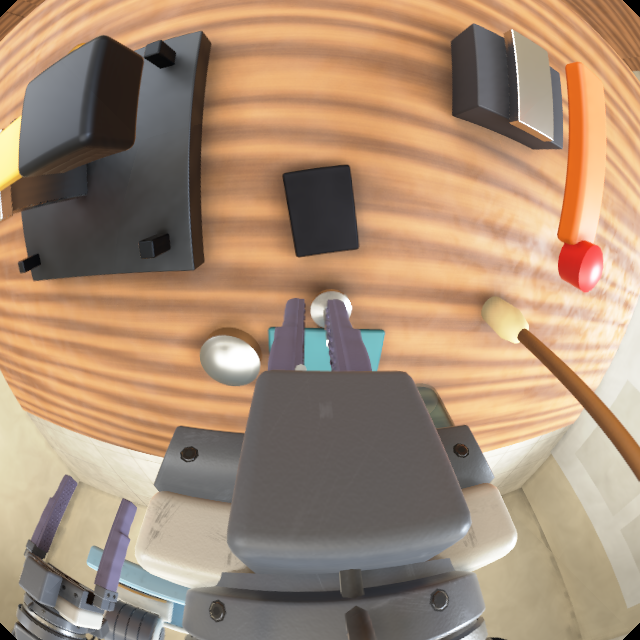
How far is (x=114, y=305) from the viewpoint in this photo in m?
0.264

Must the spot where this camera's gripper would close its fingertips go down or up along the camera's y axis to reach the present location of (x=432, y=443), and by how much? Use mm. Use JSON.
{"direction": "down", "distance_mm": 25}

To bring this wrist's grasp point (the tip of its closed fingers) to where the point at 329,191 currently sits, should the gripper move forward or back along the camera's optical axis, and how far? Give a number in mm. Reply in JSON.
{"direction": "forward", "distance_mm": 44}

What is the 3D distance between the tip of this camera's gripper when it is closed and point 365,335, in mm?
133

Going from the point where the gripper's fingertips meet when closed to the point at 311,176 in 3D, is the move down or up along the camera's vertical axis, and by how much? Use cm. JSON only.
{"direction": "up", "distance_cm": 11.7}

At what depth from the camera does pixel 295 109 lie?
18.6cm

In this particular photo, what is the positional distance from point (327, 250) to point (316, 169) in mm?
75

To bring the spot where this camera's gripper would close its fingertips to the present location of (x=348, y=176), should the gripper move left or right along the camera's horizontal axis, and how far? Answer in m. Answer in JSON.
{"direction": "right", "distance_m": 0.028}

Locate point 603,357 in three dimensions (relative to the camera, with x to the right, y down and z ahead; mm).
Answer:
(670, 89, 364)

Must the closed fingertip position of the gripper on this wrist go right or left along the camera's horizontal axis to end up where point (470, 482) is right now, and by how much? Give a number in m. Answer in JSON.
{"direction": "right", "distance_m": 0.038}

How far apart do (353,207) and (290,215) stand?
5.6 centimetres

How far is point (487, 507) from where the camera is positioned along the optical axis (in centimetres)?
4.0

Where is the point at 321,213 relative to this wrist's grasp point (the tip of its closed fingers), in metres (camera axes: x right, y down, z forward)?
(0.004, -0.088, 0.053)

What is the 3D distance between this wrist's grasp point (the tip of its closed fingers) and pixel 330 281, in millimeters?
104

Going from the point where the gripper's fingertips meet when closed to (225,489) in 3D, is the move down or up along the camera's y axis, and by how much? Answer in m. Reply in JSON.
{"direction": "down", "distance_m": 0.042}

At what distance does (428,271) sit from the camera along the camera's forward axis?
0.264 meters

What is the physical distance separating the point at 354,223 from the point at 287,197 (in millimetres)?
64

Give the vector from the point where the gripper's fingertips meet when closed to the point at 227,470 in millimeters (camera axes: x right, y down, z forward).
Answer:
(-18, 39, -119)

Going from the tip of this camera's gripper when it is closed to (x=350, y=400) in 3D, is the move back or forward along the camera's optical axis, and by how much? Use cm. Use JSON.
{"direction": "back", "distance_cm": 12.5}

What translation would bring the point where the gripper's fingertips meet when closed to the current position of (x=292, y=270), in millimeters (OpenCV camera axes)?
(-24, -43, 91)
